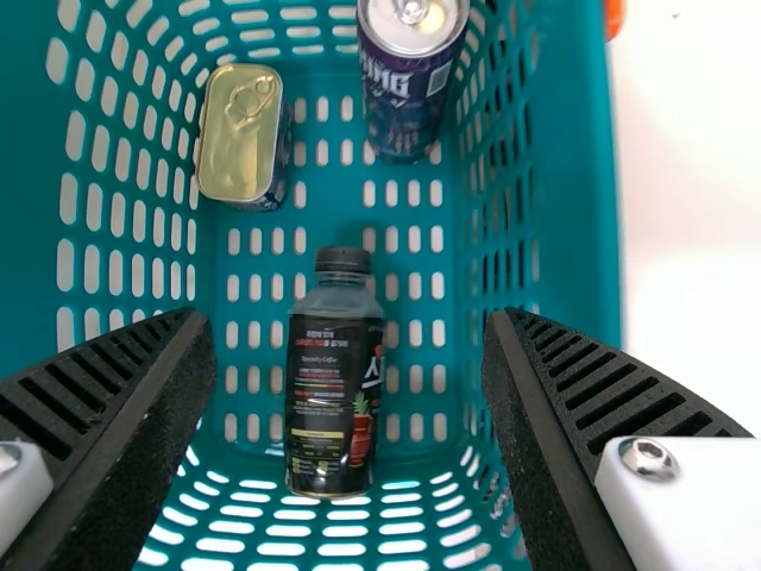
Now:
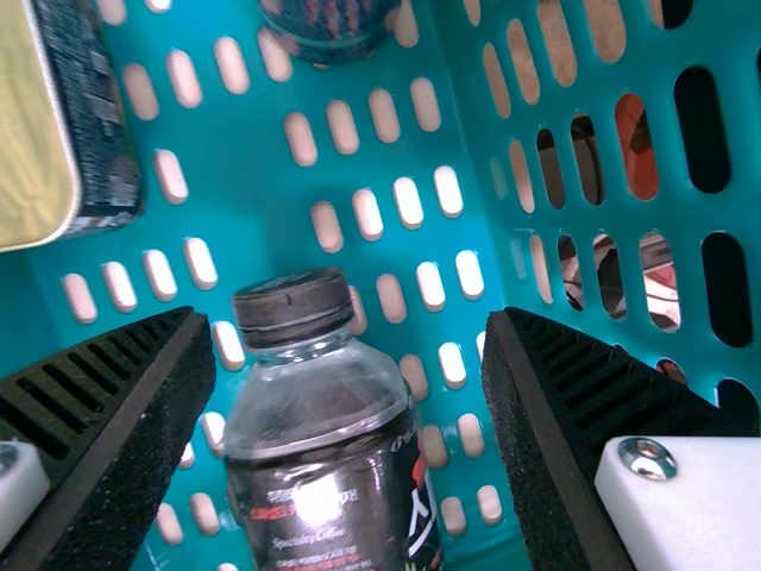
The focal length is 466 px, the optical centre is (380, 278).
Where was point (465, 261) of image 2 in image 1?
[437, 277]
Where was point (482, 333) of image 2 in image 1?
[436, 320]
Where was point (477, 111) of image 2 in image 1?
[458, 201]
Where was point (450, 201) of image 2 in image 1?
[436, 244]
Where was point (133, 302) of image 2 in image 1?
[259, 252]
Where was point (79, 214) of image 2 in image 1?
[264, 194]
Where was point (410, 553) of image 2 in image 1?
[362, 386]
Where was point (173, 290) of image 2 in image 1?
[280, 251]
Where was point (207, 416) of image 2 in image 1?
[274, 325]
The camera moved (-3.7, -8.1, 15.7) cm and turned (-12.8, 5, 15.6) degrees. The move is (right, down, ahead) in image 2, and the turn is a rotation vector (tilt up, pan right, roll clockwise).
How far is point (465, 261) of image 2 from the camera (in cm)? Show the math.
In image 1: (437, 277)
Lens distortion: small
Corrected for the turn = (437, 277) rotated by (12.8, -5, -15.6) degrees = (381, 162)
Parallax in y = 162 - 261 = -99 px
Pixels from centre = 162 - 278 = -116 px
Depth = (focal length · move down - pixels from centre · move ahead) / parallax = (466 · (-8.1) - (-116) · 15.7) / (-99) = (-3774.6 - (-1821.2)) / (-99) = -1953.4 / (-99) = 19.7 cm
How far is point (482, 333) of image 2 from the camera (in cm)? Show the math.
In image 1: (436, 320)
Lens distortion: small
Corrected for the turn = (436, 320) rotated by (12.8, -5, -15.6) degrees = (391, 206)
Parallax in y = 206 - 333 = -127 px
Pixels from centre = 206 - 278 = -72 px
Depth = (focal length · move down - pixels from centre · move ahead) / parallax = (466 · (-8.1) - (-72) · 15.7) / (-127) = (-3774.6 - (-1130.4)) / (-127) = -2644.2 / (-127) = 20.8 cm
